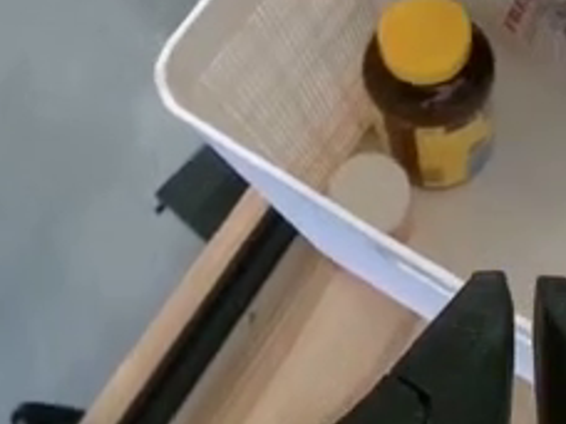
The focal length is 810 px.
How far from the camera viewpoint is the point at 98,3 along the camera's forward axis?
1.644 metres

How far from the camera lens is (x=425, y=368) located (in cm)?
7.6

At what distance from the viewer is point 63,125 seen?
5.157 ft

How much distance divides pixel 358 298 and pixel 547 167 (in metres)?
0.146

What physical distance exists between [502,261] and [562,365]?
1.366ft

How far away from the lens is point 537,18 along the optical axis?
19.34 inches

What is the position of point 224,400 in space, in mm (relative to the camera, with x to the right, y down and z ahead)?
(-32, 111, 498)

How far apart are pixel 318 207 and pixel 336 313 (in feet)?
0.684

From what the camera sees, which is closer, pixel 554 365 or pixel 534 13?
pixel 554 365

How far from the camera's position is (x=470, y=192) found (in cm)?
50.0

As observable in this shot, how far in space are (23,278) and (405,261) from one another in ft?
4.251

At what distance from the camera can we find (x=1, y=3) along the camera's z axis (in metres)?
1.689

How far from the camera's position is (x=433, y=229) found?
0.498 m

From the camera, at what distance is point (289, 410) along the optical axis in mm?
488

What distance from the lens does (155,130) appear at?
60.15 inches

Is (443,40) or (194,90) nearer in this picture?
(194,90)

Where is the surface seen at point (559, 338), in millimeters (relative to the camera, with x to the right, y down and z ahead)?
(29, 14, 82)

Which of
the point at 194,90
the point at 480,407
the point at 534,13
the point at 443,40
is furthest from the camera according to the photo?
the point at 534,13

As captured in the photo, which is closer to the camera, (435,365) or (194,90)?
(435,365)

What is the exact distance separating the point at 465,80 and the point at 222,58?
130 mm

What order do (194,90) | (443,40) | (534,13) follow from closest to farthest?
(194,90)
(443,40)
(534,13)

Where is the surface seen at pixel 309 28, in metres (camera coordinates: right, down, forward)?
(0.013, -0.088, 0.390)

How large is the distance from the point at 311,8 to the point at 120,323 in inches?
43.77
